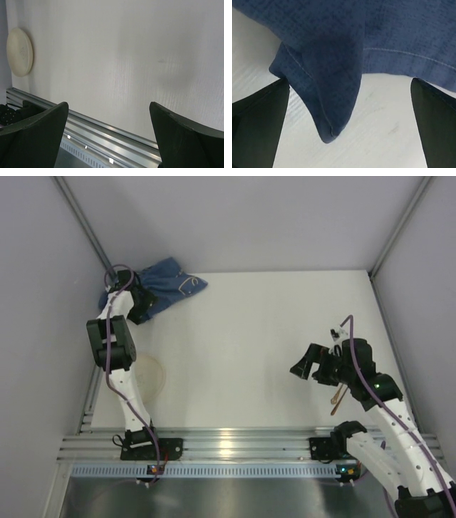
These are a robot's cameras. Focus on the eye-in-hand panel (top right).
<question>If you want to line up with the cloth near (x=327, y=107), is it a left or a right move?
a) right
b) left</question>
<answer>b)</answer>
